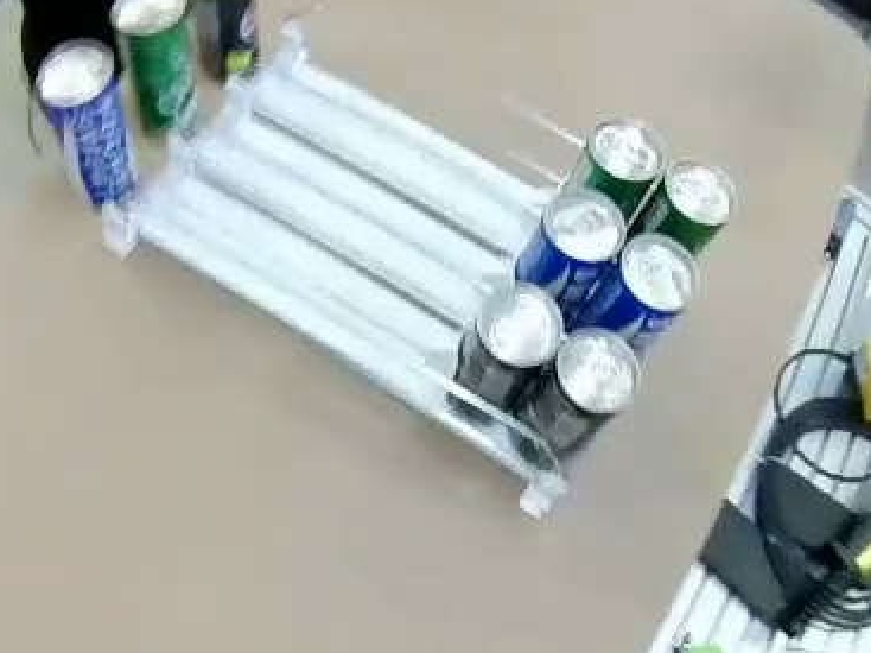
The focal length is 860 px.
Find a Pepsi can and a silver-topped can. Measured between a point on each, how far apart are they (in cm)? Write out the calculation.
Pepsi can: pixel (582, 231), depth ≈ 49.5 cm
Silver-topped can: pixel (592, 383), depth ≈ 48.4 cm
Gap across the image ≈ 9.2 cm
Depth gap = 49.5 - 48.4 = 1.1 cm
Distance = sqrt(gap across the image^2 + depth gap^2) = sqrt(9.2^2 + 1.1^2) = 9.3 cm
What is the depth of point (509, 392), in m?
0.53
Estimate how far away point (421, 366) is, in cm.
60.4
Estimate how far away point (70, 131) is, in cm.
53.9
